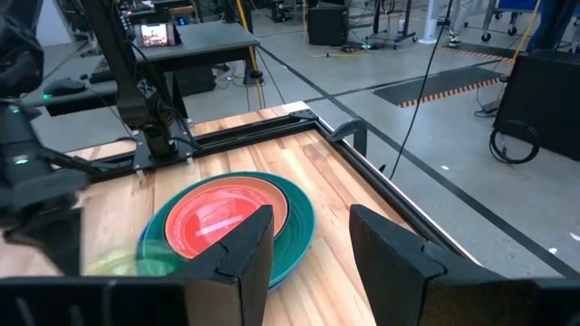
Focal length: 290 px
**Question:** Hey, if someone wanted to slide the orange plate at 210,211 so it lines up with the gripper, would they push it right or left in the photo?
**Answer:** right

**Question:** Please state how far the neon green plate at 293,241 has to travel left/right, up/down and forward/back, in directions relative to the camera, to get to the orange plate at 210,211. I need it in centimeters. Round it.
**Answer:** left by 13 cm; up by 3 cm; forward by 7 cm

